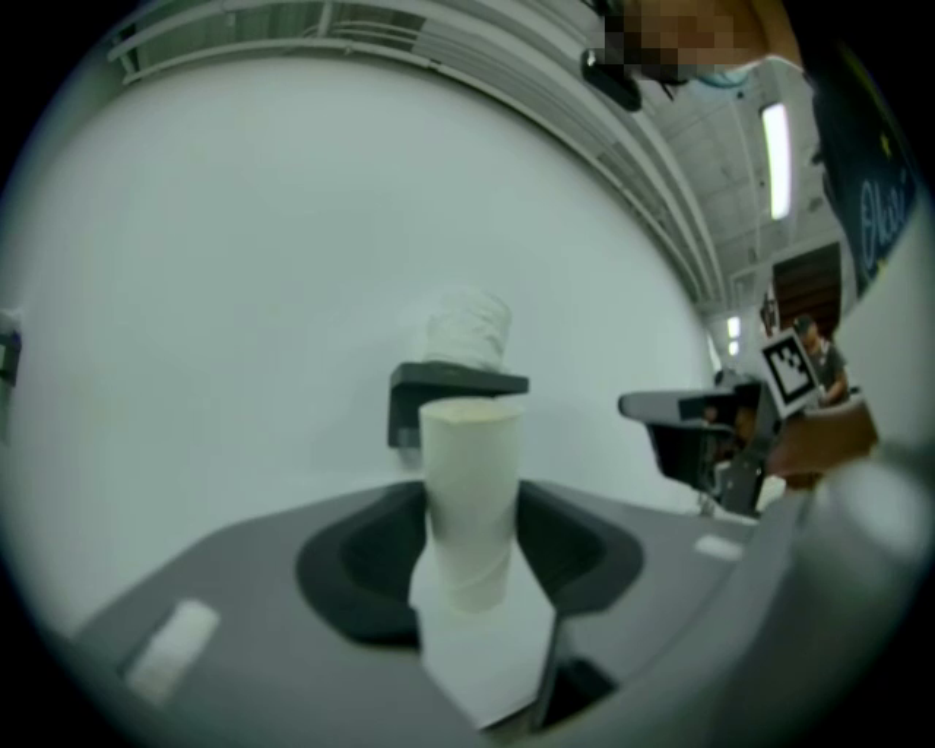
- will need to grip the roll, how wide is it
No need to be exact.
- About 10 cm
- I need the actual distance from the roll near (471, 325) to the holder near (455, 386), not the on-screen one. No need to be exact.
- About 7 cm
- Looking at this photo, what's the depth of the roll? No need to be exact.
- About 25 cm
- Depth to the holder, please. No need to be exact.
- About 24 cm
